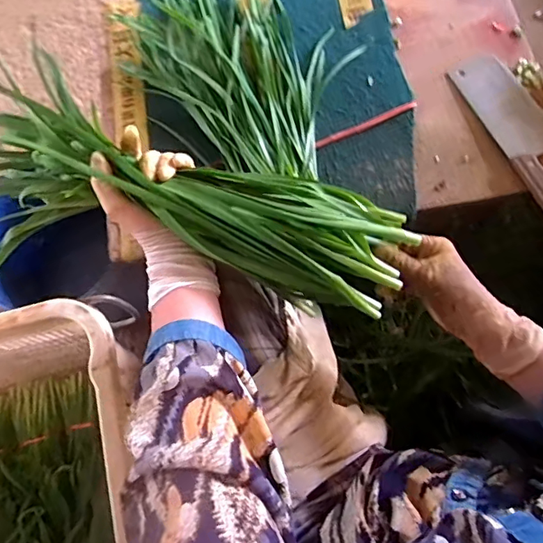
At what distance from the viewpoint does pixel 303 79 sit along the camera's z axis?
0.768m

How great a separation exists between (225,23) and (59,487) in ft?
2.578

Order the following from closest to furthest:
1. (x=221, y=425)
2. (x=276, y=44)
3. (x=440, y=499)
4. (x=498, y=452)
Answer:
1. (x=221, y=425)
2. (x=440, y=499)
3. (x=498, y=452)
4. (x=276, y=44)

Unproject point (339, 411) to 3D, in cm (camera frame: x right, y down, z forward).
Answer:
(7.6, 15.6, 55.5)

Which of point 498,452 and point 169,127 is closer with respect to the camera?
point 498,452

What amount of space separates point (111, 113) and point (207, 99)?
0.571ft

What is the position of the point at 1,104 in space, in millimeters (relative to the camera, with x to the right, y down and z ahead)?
(-687, -424, 1224)

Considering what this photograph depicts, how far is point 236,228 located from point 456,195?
428 mm

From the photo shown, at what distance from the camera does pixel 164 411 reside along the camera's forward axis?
0.371m

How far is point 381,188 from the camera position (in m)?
0.720

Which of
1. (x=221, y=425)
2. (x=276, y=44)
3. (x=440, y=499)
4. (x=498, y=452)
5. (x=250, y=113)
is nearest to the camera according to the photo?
(x=221, y=425)

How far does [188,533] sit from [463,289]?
31.2 cm

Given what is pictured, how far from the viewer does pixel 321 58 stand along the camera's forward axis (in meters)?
0.787

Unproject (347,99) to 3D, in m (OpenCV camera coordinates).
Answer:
(0.121, -0.276, 0.765)

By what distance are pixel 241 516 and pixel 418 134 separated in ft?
2.031

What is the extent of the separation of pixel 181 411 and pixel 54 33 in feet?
4.173

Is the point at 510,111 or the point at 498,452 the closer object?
the point at 498,452

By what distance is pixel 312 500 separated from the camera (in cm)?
49.1

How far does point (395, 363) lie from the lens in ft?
2.649

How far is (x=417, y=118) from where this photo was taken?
762mm

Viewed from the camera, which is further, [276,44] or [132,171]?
[276,44]

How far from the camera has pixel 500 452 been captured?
0.614 meters

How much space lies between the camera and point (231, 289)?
49.3 cm
